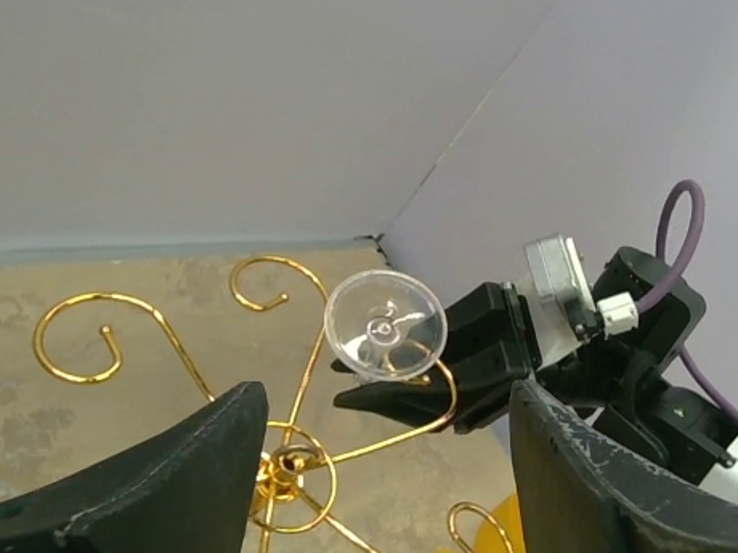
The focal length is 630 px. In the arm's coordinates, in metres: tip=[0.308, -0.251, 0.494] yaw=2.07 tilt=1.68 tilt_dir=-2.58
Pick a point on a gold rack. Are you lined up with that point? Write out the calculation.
Gold rack: at (291, 460)
Spot straight below the gripper: below the picture
Error right in the picture ≈ 0.027 m
Error up in the picture ≈ 0.077 m
Picture right, in the arm's axes = (cos(yaw), sin(yaw)) = (cos(2.07), sin(2.07)) = (-0.479, 0.878)
Picture up, in the arm's axes = (-sin(yaw), cos(yaw)) = (-0.878, -0.479)
Move = error right × picture right + error up × picture up = 0.027 × (-0.479, 0.878) + 0.077 × (-0.878, -0.479) = (-0.081, -0.013) m
Target = tip + move = (0.308, -0.251) + (-0.081, -0.013) = (0.227, -0.264) m
Distance to move = √((-0.081)² + (-0.013)²) = 0.082 m
Lined up (within 0.02 m)? 0.082 ≥ 0.02, so no
